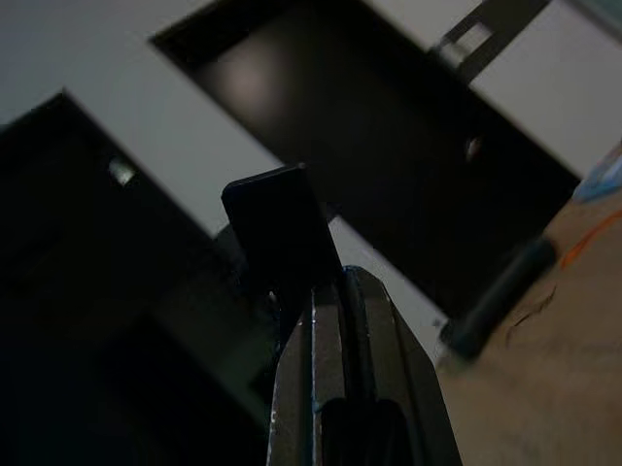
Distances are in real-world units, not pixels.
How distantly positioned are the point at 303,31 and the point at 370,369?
1.526 meters

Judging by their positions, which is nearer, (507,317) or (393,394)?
(393,394)

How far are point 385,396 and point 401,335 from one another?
0.044 feet

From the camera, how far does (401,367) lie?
0.237ft

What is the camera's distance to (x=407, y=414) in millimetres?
66

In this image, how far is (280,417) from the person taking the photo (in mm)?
66

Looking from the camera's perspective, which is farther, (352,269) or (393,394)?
(352,269)

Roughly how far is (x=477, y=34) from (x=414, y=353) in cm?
164.6

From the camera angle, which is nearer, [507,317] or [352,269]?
[352,269]

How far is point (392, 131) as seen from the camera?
1.359m

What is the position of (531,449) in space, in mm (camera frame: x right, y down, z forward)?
(193, 195, 345)

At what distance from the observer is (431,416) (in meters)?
0.067

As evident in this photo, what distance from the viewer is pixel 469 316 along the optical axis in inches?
25.72

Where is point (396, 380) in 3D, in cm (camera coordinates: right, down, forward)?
(1.5, 2.7, 7.0)

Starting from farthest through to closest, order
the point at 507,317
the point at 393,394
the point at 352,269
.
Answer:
the point at 507,317 → the point at 352,269 → the point at 393,394

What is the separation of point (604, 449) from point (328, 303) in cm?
31.7

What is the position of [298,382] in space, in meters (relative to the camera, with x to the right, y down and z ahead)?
(-0.002, 0.029, 0.074)

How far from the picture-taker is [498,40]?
142.7cm

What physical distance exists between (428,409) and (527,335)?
1.801 feet

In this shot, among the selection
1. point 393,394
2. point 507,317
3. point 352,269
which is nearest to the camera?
point 393,394

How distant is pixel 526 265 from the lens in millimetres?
648

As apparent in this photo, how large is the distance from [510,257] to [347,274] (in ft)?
2.195

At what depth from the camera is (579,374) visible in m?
0.367
